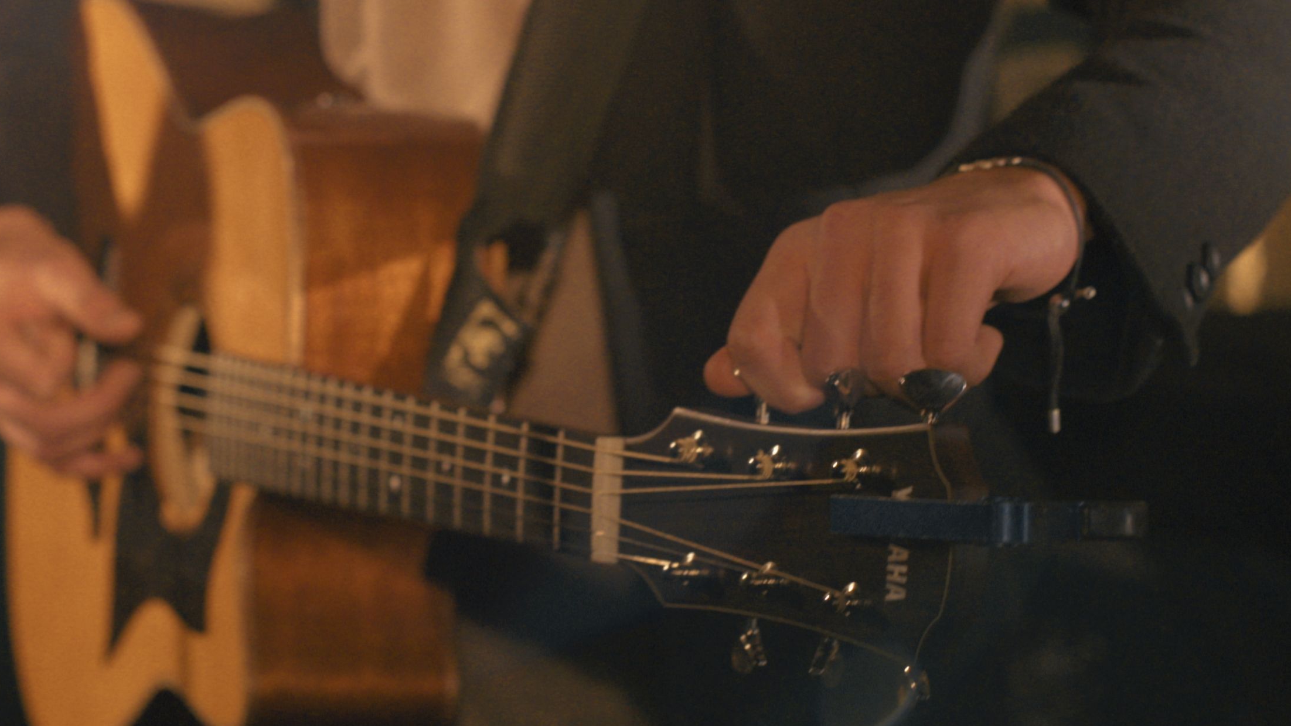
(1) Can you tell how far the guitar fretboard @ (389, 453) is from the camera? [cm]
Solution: 67.3 cm.
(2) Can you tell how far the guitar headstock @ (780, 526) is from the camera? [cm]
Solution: 52.4 cm.
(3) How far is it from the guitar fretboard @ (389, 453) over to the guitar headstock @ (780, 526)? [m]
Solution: 0.252 m.
